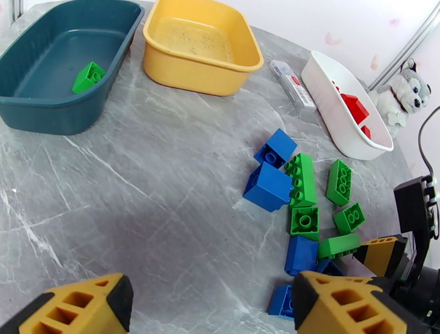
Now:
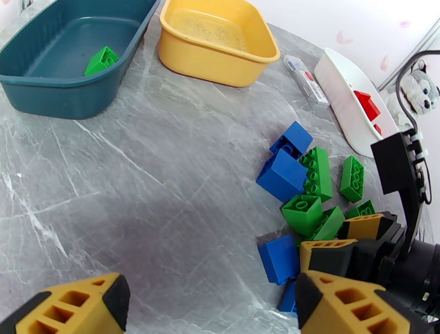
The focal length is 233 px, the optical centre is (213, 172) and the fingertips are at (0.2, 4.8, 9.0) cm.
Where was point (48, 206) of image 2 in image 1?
[42, 220]
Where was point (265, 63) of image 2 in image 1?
[248, 72]
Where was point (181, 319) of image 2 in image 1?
[170, 324]
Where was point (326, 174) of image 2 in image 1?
[310, 181]
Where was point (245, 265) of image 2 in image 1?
[230, 271]
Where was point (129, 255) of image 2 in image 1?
[119, 264]
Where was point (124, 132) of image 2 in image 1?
[111, 146]
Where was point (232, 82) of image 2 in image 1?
[216, 92]
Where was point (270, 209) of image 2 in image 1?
[254, 216]
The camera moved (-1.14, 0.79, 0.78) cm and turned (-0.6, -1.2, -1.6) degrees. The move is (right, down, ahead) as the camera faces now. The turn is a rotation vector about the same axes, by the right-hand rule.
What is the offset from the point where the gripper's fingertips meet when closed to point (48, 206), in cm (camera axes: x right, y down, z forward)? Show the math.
Same point in image 1: (42, 220)
Lens distortion: small
With the camera's turn undone = (42, 220) rotated by (0.6, 1.2, 1.6) degrees = (49, 212)
Parallax in y = 212 - 206 = 6 px, too small to triangulate
Depth ≈ 15.4 cm
Right of the camera ≈ -14.0 cm
Down from the camera ≈ 2.9 cm
From the fingertips = (right, down, depth) - fingertips = (-14.0, 2.9, 15.4) - (0.2, 4.8, 9.0) = (-14.2, -1.9, 6.4) cm
Is that point where the fingertips would close? no
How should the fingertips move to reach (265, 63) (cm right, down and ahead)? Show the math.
Same point in image 1: (248, 72)
Lens distortion: small
With the camera's turn undone = (248, 72) rotated by (0.6, 1.2, 1.6) degrees = (256, 70)
Parallax in x = 256 - 265 = -9 px, too small to triangulate
Depth ≈ 25.4 cm
Right of the camera ≈ 6.3 cm
Down from the camera ≈ -13.1 cm
From the fingertips = (right, down, depth) - fingertips = (6.3, -13.1, 25.4) - (0.2, 4.8, 9.0) = (6.1, -17.9, 16.4) cm
Is that point where the fingertips would close? no
